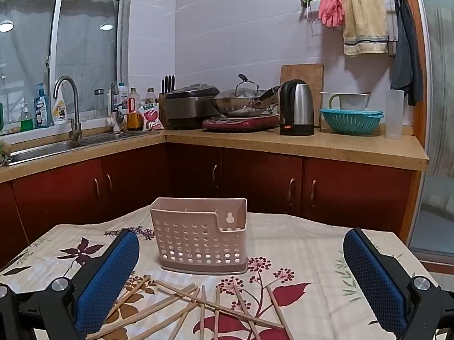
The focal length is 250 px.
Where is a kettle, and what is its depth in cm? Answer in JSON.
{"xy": [295, 108], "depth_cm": 95.9}
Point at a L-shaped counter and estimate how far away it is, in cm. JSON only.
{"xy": [282, 144], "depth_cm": 84.3}
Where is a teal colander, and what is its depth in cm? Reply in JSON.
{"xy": [350, 120], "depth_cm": 95.7}
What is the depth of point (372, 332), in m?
0.282
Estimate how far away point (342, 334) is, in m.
0.294
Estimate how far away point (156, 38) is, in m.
1.667
